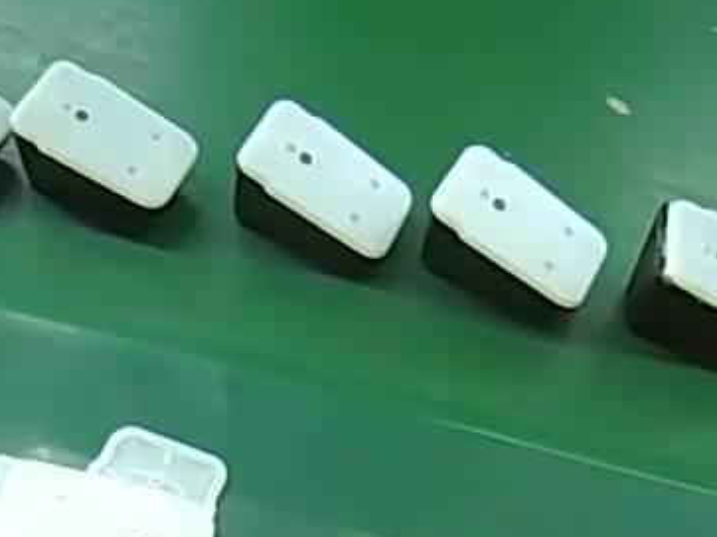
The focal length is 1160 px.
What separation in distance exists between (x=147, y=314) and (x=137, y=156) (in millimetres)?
64

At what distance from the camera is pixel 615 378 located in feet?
1.534

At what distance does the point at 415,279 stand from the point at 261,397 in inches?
3.35

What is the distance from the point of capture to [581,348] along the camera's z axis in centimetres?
47.2

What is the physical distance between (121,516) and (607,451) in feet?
0.640

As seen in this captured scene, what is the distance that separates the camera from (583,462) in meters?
0.453

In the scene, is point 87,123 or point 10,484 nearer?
point 10,484

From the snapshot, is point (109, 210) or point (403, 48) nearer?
point (109, 210)

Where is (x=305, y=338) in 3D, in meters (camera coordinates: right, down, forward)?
(-0.021, 0.027, 0.449)

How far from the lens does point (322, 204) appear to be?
445 mm

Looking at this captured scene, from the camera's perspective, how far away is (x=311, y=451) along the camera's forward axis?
1.423ft

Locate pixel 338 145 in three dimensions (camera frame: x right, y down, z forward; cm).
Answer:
(-0.8, -4.9, 46.4)

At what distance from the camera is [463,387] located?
0.459 meters

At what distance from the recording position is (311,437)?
0.434 m

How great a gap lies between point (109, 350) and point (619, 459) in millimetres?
201

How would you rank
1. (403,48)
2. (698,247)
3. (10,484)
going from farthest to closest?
(403,48) → (698,247) → (10,484)

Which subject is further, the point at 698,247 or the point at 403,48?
the point at 403,48

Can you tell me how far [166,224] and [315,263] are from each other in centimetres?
6.3

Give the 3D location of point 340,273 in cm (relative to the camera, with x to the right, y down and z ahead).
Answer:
(-0.7, 0.2, 47.0)

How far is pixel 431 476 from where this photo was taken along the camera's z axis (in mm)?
447

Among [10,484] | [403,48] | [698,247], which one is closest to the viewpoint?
[10,484]

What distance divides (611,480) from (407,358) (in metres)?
0.092

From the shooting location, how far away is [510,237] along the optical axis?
441 millimetres
